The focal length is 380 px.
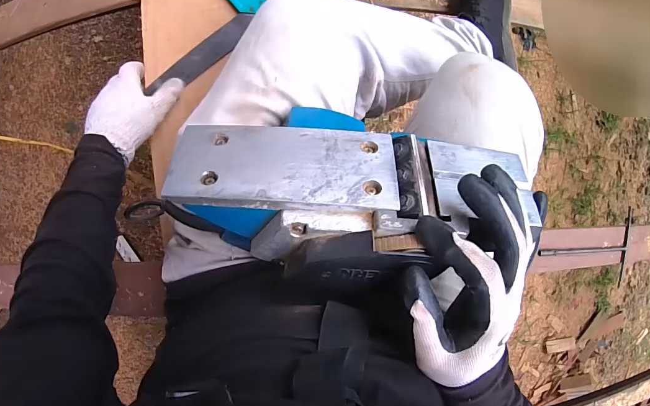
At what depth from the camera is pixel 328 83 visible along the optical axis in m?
0.35

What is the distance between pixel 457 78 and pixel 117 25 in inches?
62.04

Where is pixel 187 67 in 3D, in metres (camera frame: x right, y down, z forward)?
(-0.184, -0.191, 0.481)

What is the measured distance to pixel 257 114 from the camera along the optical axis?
334mm

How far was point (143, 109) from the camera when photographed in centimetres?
41.5

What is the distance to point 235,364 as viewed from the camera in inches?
9.62

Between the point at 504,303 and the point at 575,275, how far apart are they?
1887 mm

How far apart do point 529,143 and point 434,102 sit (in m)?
0.11

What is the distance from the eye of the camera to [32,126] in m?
1.38

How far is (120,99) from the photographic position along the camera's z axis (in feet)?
1.34

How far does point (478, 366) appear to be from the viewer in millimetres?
237

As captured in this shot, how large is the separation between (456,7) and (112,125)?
0.61m

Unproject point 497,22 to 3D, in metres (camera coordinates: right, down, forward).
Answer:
(0.311, -0.314, 0.567)

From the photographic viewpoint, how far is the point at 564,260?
2.285ft

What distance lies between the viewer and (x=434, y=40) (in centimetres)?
47.2

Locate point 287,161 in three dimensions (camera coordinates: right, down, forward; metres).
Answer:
(-0.027, -0.030, 0.271)
